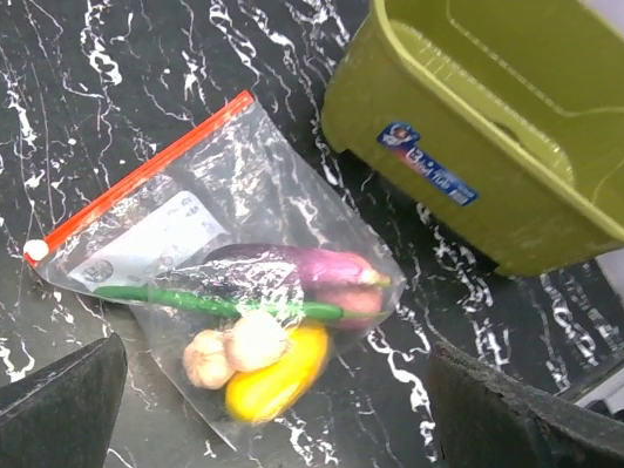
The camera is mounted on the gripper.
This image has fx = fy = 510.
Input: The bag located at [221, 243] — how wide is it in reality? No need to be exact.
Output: 24 centimetres.
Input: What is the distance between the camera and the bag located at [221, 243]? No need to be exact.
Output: 48 centimetres.
